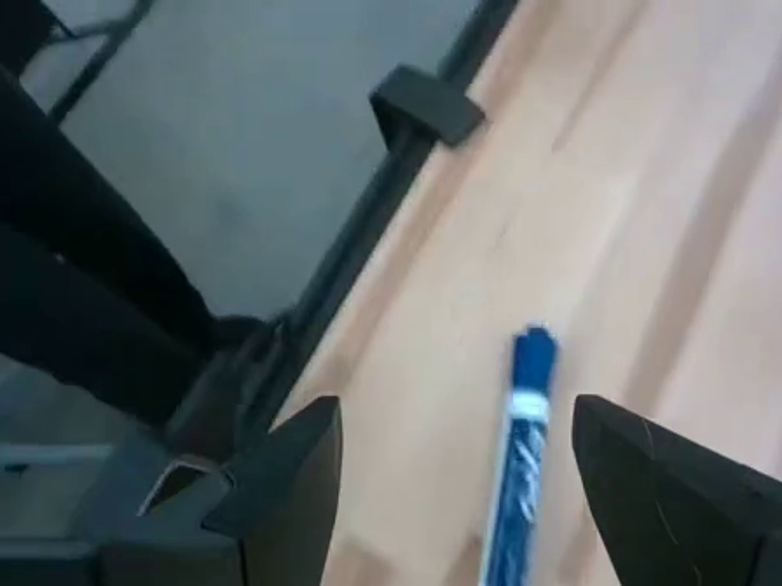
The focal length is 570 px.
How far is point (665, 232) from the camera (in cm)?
24.8
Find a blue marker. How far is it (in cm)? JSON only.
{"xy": [503, 572], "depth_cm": 20.1}
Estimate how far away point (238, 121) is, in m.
1.37
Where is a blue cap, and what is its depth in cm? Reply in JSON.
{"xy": [535, 342], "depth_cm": 22.9}
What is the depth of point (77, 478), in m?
1.08
